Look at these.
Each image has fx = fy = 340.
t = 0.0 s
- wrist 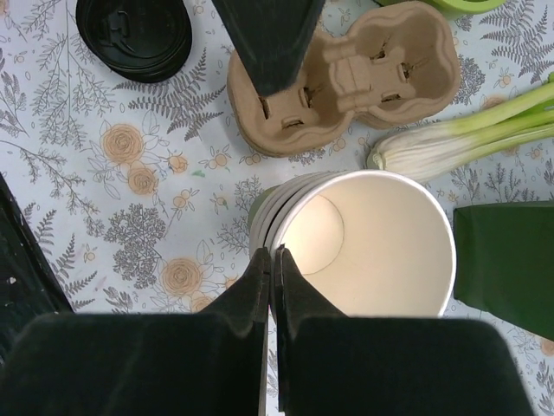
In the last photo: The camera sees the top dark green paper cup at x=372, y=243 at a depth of 20.6 centimeters.
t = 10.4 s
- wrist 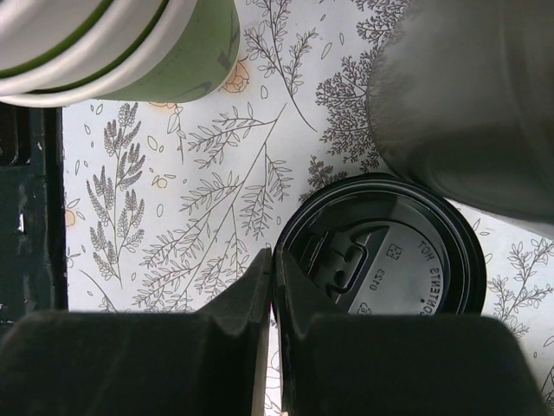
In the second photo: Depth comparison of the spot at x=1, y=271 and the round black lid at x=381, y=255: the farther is the spot at x=1, y=271.
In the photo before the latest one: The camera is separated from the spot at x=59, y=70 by 32.8 centimeters.
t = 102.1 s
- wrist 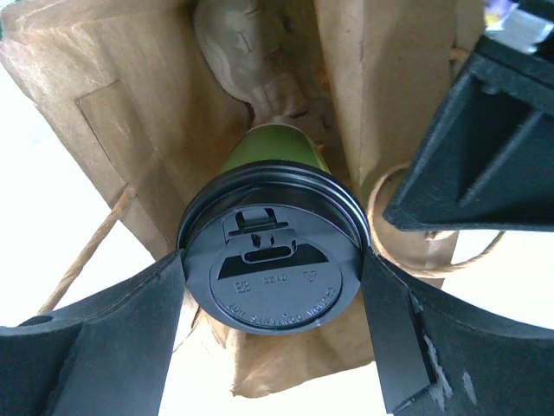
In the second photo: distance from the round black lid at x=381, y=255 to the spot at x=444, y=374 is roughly 12.9 centimeters
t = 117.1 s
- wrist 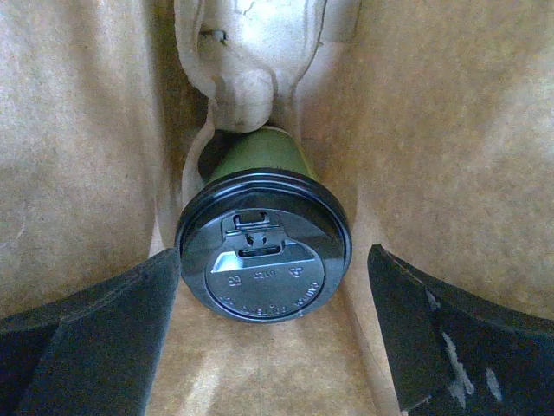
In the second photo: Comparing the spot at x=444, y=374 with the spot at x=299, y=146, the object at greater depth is the spot at x=299, y=146.
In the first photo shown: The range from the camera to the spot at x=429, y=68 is 33.0 centimeters.
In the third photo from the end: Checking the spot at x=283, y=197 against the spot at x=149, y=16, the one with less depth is the spot at x=149, y=16.
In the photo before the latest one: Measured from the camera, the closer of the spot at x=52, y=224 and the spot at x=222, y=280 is the spot at x=222, y=280.
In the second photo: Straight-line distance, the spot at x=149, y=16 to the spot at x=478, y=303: 16.3 centimeters.
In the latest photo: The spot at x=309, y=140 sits 27.7 centimeters from the camera.
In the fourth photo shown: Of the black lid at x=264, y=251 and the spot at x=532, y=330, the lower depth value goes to the spot at x=532, y=330.
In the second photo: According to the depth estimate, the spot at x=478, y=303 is 14.9 centimeters from the camera.
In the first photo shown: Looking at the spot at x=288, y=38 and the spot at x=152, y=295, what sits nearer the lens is the spot at x=288, y=38.
